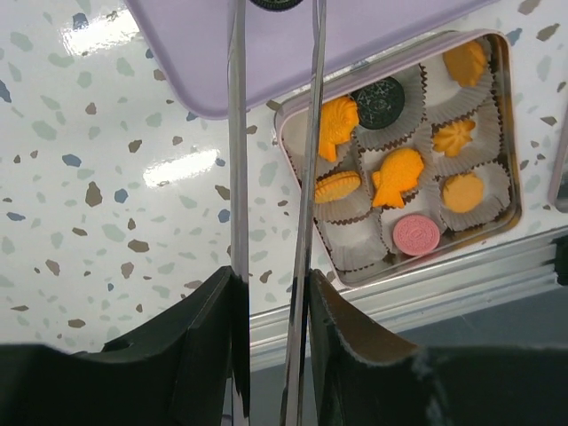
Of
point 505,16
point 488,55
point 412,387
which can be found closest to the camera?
point 412,387

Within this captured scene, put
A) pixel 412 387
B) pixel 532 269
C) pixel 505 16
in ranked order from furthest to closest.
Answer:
pixel 532 269, pixel 505 16, pixel 412 387

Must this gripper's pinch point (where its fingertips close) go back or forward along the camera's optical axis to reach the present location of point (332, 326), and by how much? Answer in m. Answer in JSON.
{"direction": "back", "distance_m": 0.065}

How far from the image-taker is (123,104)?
11.58 inches

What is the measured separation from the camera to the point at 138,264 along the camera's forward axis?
0.369 metres

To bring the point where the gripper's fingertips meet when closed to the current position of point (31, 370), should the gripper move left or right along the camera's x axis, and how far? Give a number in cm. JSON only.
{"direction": "left", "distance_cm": 1.7}

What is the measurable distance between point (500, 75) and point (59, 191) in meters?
0.397

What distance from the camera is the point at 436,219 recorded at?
34.9 cm

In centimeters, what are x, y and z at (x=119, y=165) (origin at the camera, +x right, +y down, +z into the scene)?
(-15.8, -4.7, 31.8)

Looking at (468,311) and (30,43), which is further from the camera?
(468,311)

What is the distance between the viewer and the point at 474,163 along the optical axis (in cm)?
31.4

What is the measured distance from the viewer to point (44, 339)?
406 mm

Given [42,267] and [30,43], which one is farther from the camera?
[42,267]

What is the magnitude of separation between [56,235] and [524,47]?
0.475 metres

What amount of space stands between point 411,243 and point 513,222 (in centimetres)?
9.4

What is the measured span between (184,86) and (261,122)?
0.071m

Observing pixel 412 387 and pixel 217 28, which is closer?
pixel 412 387

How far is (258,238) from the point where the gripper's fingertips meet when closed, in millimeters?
220

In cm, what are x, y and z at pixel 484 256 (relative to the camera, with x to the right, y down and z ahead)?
(22.9, 4.8, 40.5)

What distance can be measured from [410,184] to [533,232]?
0.196 m

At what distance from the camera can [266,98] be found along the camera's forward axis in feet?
0.984

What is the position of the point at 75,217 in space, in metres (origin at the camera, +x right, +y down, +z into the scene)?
(-0.211, 0.002, 0.338)

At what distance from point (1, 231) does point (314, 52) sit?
1.123ft

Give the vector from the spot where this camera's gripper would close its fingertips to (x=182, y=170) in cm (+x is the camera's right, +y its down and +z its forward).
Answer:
(-9.3, -6.7, 17.8)

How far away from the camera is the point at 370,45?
0.287 m

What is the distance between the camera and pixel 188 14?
10.47 inches

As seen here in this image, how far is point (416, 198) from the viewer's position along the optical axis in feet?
1.146
